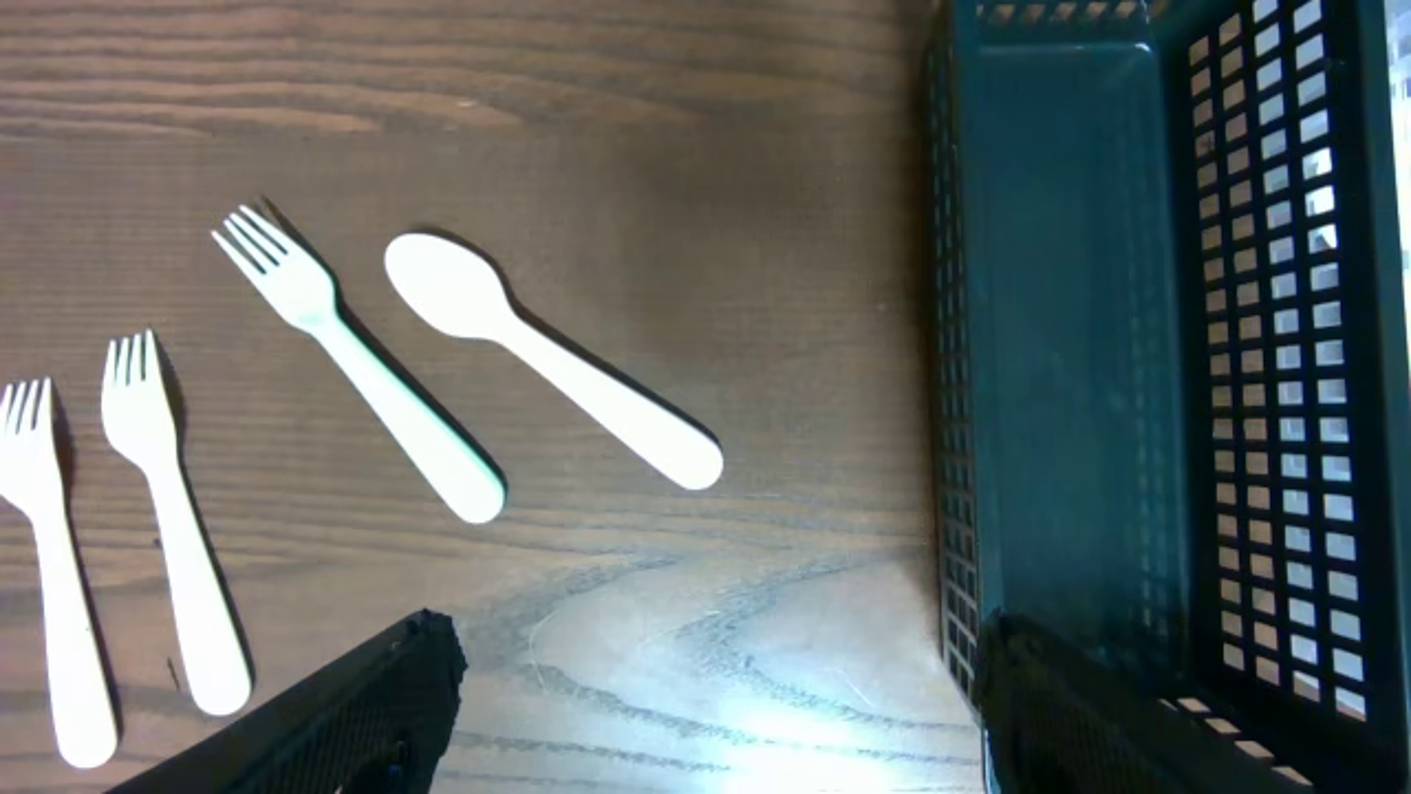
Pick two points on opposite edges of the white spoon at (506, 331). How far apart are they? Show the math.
Real span ≈ 16.4 cm
Endpoints: (392, 241), (704, 486)
Apparent span = sqrt((704 - 392)^2 + (486 - 241)^2) = 397 px
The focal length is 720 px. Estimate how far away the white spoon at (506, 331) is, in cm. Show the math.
Distance from the camera = focal length * real span / apparent span = 720 * 16.4 / 397 = 29.7 cm
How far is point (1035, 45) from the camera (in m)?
0.295
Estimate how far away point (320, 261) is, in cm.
29.8
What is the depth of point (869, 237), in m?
0.298
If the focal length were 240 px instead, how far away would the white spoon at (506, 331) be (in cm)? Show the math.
Distance from the camera = focal length * real span / apparent span = 240 * 16.4 / 397 = 9.9 cm
